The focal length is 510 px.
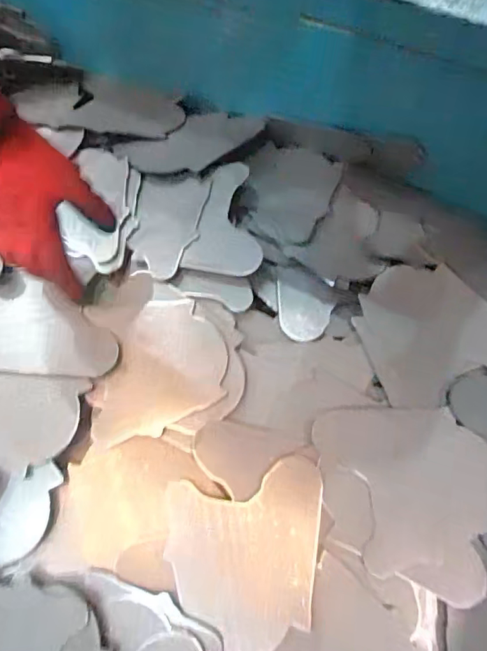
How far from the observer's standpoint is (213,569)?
1.330 feet

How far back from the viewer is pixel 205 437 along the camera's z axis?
0.44 meters

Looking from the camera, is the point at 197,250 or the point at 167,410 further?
the point at 197,250

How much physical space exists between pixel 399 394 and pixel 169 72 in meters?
0.45

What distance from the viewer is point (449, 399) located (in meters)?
0.44

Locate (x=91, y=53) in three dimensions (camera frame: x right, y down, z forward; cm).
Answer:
(-18.2, -32.6, 59.4)

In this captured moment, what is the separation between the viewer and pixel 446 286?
1.583ft

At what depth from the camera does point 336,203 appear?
52.6 cm

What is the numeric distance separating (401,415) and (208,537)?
0.19 metres

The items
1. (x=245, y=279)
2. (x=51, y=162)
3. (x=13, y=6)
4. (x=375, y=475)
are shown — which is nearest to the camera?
(x=51, y=162)

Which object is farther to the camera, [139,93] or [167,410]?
[139,93]

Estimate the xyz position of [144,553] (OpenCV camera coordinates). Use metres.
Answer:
(-0.080, 0.183, 0.412)

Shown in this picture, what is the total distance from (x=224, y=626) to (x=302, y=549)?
8.0cm

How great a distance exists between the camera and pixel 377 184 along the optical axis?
548 millimetres

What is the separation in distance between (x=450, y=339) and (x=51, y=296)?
370 mm

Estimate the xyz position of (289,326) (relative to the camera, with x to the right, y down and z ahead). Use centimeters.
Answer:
(4.3, 0.0, 48.0)

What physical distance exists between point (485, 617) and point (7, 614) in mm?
366

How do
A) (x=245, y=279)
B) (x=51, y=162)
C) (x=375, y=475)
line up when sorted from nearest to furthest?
(x=51, y=162) → (x=375, y=475) → (x=245, y=279)

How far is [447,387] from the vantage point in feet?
1.47

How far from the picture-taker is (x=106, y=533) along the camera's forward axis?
417 millimetres

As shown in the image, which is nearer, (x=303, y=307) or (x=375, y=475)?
(x=375, y=475)

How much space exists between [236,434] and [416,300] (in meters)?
0.21

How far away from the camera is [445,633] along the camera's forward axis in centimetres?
39.5
